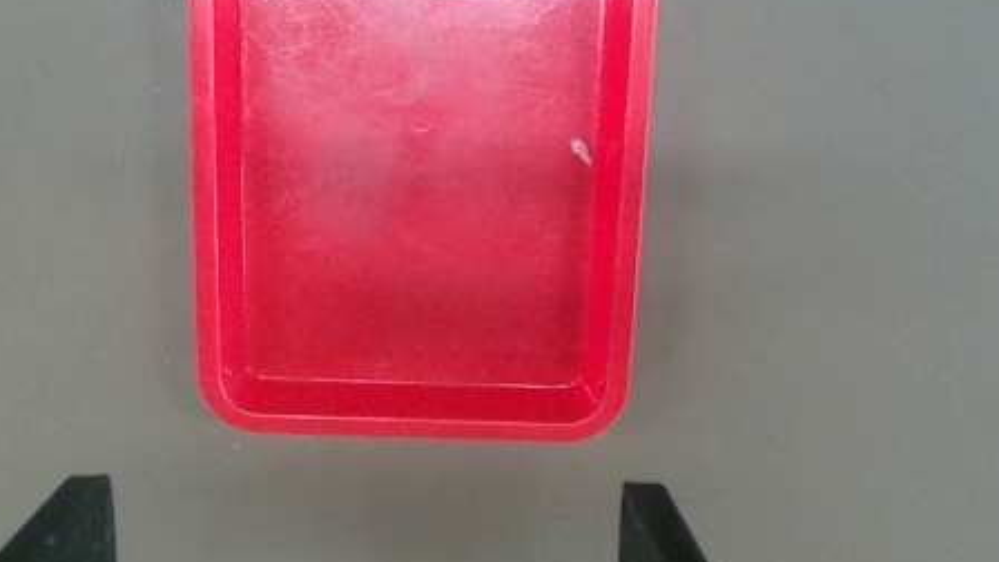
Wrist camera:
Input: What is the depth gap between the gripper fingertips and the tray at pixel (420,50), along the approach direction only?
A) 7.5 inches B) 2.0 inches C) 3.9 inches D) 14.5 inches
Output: D
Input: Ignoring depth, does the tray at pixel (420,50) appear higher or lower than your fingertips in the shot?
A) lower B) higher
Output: B
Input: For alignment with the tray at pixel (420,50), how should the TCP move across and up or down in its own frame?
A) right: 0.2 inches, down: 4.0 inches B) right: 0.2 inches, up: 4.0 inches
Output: B
